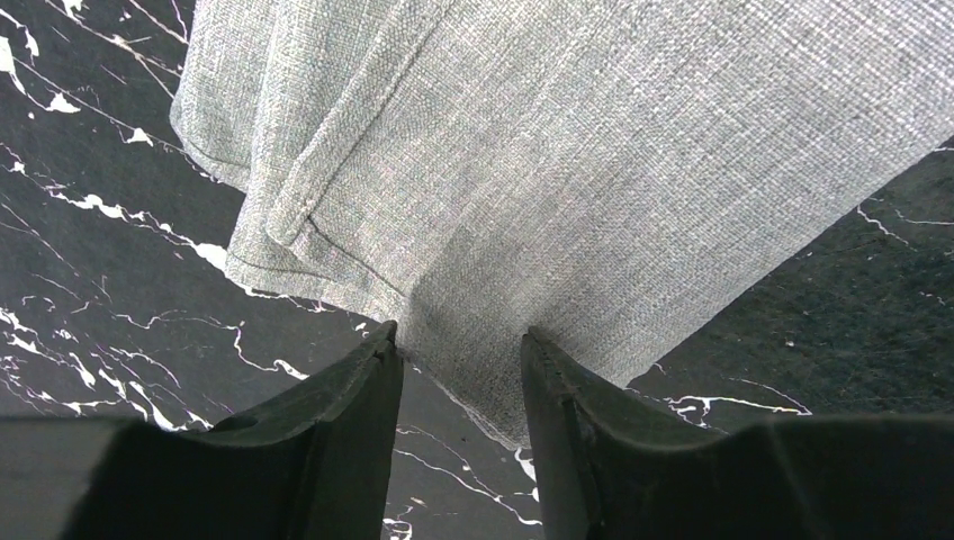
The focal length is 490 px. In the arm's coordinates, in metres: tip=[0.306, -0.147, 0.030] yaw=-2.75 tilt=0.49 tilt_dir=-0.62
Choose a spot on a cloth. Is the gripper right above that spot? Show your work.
Cloth: at (555, 165)
Spot straight below the gripper: (460, 332)
Error right in the picture ≈ 0.025 m
Error up in the picture ≈ 0.052 m
Picture right, in the arm's axes = (cos(yaw), sin(yaw)) = (cos(-2.75), sin(-2.75)) = (-0.924, -0.382)
Picture up, in the arm's axes = (-sin(yaw), cos(yaw)) = (0.382, -0.924)
Move = error right · picture right + error up · picture up = 0.025 · (-0.924, -0.382) + 0.052 · (0.382, -0.924) = (-0.003, -0.058) m
New position = tip + move = (0.306, -0.147) + (-0.003, -0.058) = (0.303, -0.205) m
Distance to move = √((-0.003)² + (-0.058)²) = 0.058 m
Lined up (within 0.02 m)? 0.058 ≥ 0.02, so no
